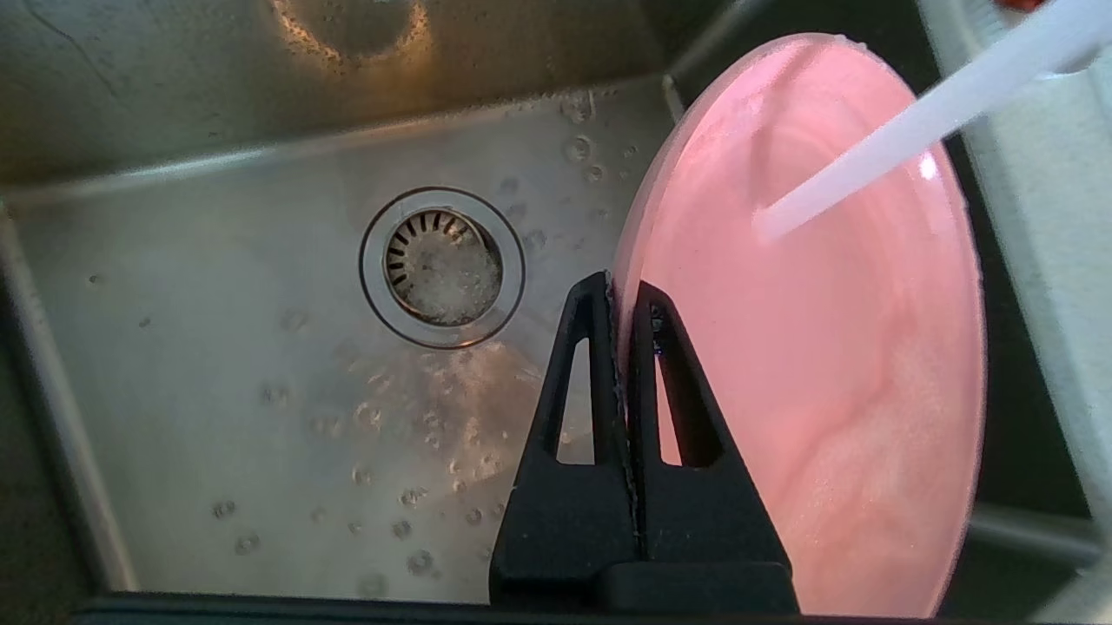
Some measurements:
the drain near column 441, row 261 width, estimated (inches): 4.6
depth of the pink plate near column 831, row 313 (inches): 8.2
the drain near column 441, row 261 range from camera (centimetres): 41.4
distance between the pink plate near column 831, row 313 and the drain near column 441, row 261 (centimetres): 28.0
